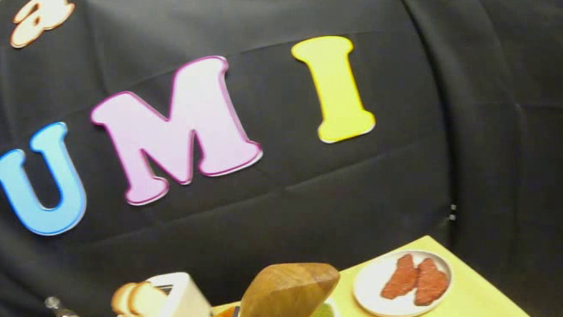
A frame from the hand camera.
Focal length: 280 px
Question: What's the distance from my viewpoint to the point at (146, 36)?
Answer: That's 56.8 cm.

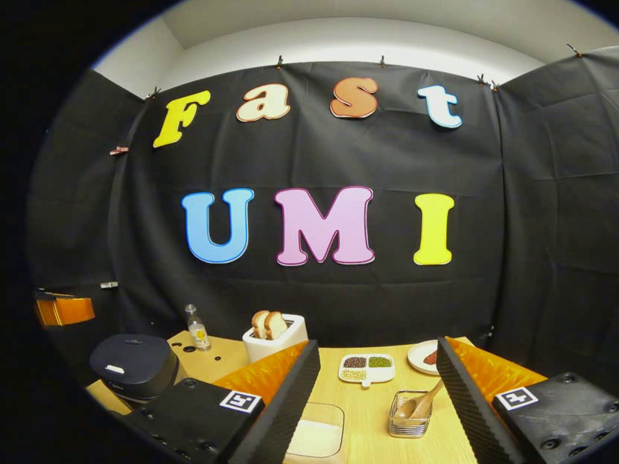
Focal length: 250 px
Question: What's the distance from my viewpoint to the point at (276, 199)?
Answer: That's 87.2 cm.

